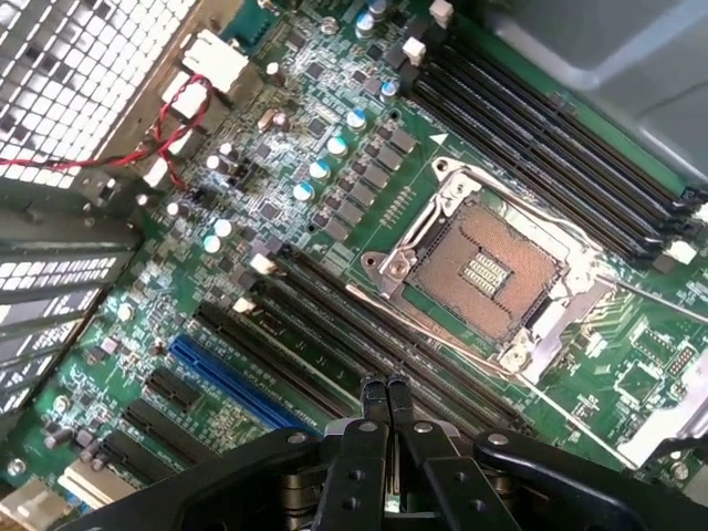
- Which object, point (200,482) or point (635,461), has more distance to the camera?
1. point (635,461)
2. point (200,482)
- 1
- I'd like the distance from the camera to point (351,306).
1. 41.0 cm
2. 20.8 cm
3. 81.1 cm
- 2
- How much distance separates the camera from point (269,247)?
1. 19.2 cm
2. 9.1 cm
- 1
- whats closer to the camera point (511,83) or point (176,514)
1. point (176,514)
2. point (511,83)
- 1
